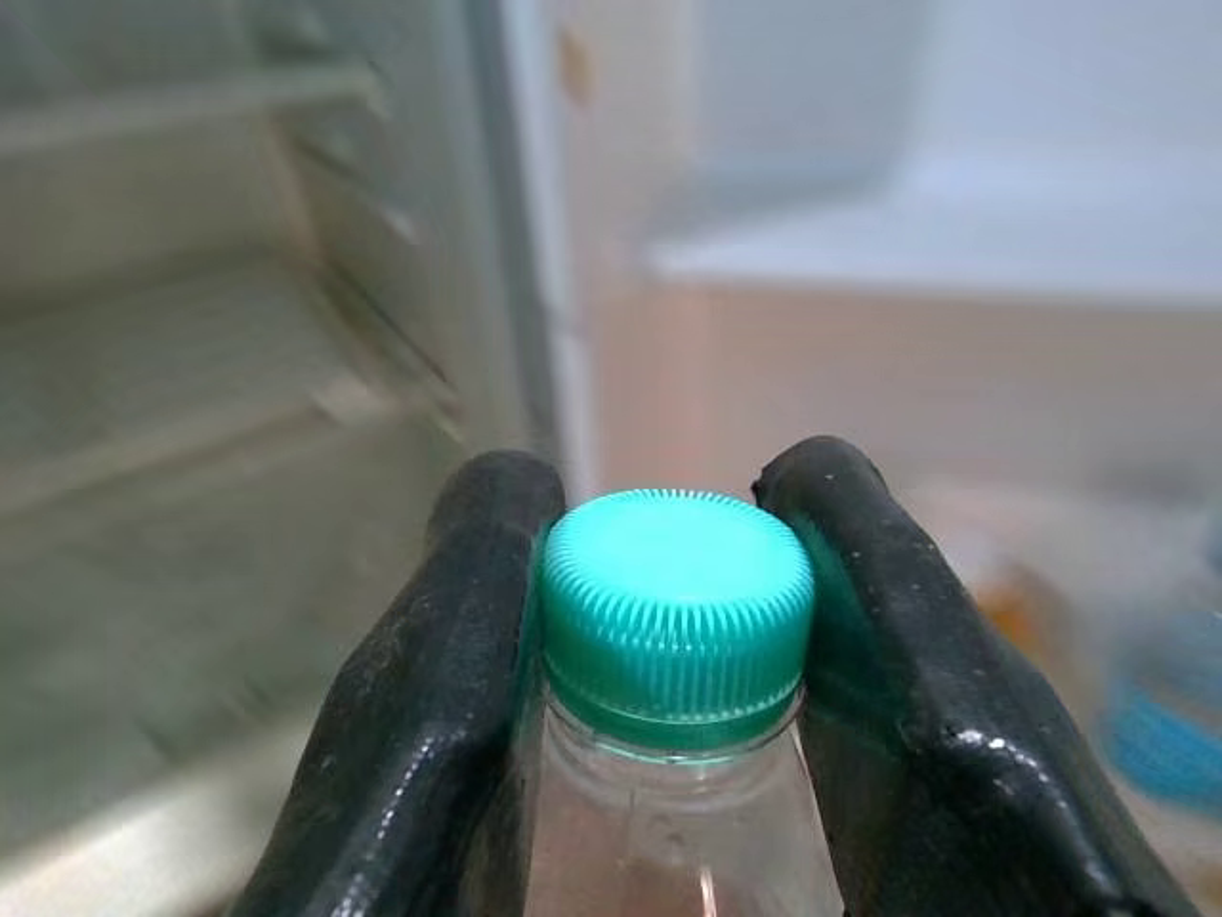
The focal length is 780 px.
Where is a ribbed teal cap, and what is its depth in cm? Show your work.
Pixel: (676, 591)
Edge pixels: (545, 620), (810, 620)
Size in pixels = 810 - 545 = 265 px
True size ~ 2.6 cm
Depth = focal length * true size / size in pixels = 780 * 2.6 / 265 = 7.7 cm
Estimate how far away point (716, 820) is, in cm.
8.0
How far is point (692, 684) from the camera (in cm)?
7.1
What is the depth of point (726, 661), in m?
0.070
